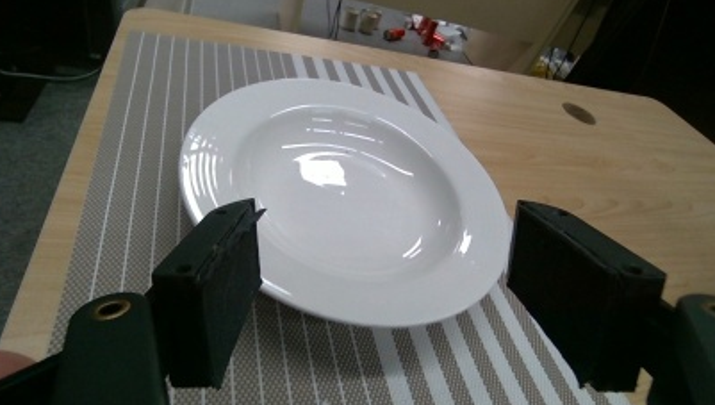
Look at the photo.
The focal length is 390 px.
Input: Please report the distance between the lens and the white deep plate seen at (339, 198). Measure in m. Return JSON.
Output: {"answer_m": 0.271}
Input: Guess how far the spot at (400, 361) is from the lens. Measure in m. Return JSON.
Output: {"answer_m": 0.212}
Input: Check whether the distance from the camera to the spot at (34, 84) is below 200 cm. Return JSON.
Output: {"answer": true}
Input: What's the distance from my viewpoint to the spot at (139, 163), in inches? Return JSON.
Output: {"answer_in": 9.8}
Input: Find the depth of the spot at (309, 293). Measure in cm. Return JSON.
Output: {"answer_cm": 17.6}
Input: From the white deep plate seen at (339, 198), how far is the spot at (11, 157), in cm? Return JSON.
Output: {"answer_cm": 113.3}
